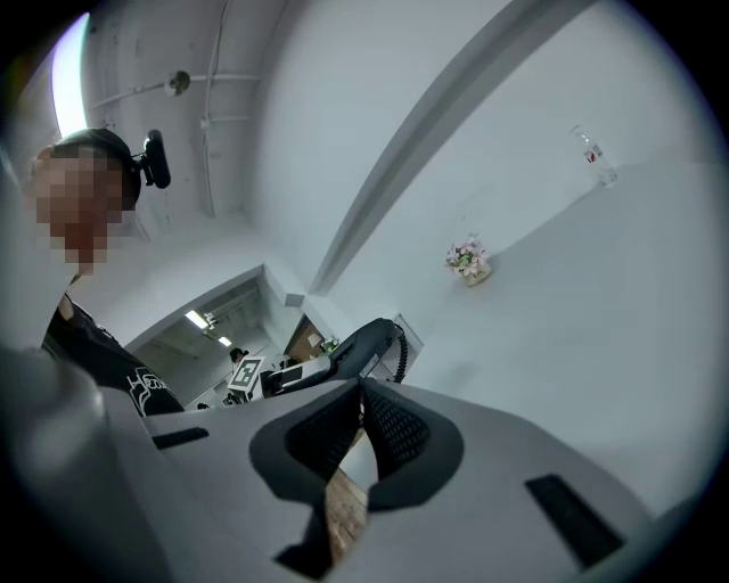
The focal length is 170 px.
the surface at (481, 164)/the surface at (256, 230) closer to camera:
the surface at (481, 164)
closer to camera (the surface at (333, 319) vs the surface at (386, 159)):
the surface at (386, 159)
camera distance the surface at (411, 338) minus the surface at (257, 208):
-1.3 ft
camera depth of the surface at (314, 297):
6.3 ft
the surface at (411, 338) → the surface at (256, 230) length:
7.4 ft
